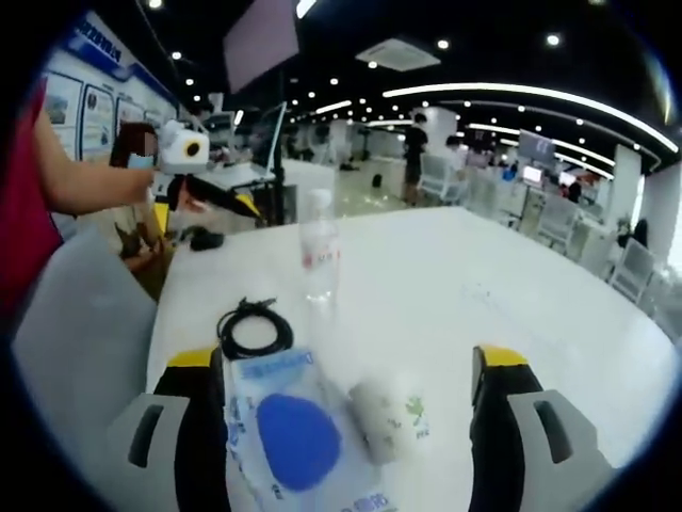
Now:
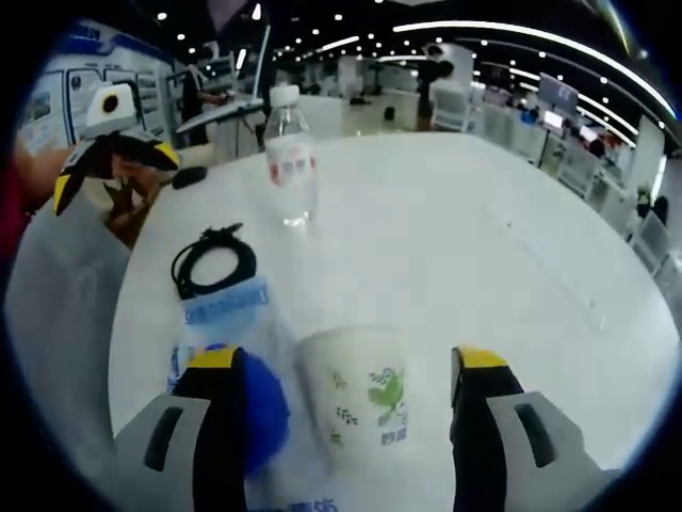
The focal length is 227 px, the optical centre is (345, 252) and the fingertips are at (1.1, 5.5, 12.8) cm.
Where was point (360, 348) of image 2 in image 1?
[398, 381]
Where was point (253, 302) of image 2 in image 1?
[301, 362]
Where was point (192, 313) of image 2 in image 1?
[246, 370]
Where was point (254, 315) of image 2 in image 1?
[303, 371]
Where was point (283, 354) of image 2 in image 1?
[332, 399]
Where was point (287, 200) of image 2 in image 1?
[316, 282]
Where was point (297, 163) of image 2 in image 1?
[328, 256]
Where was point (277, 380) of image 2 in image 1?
[329, 417]
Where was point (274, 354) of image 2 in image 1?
[324, 399]
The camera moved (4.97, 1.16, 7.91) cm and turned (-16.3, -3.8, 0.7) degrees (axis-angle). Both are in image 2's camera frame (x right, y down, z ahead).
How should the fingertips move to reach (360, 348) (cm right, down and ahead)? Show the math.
In image 1: (398, 381)
Lens distortion: too large to triangulate
Depth ≈ 11.0 cm
Right of the camera ≈ 0.8 cm
Down from the camera ≈ 5.0 cm
From the fingertips = (right, down, depth) - fingertips = (0.8, 5.0, 11.0) - (1.1, 5.5, 12.8) = (-0.3, -0.5, -1.8) cm
If I closed now, would that point be between the fingertips? yes
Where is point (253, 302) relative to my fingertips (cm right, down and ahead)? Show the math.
In image 1: (301, 362)
Lens distortion: small
Corrected for the turn = (301, 362) rotated by (16.3, 3.8, -0.7) degrees = (321, 290)
Parallax in x = 321 - 253 = 68 px
Pixels from centre = 321 - 345 = -24 px
Depth = (focal length × move right - pixels from centre × move ahead) / parallax = (227 × 4.97 - (-24) × 7.91) / 68 = (1128.19 - (-189.84)) / 68 = 1318.03 / 68 = 19.4 cm
Right of the camera ≈ -8.6 cm
Down from the camera ≈ 4.6 cm
From the fingertips = (right, down, depth) - fingertips = (-8.6, 4.6, 19.4) - (1.1, 5.5, 12.8) = (-9.7, -0.9, 6.6) cm
If I closed now, would that point be between the fingertips? no
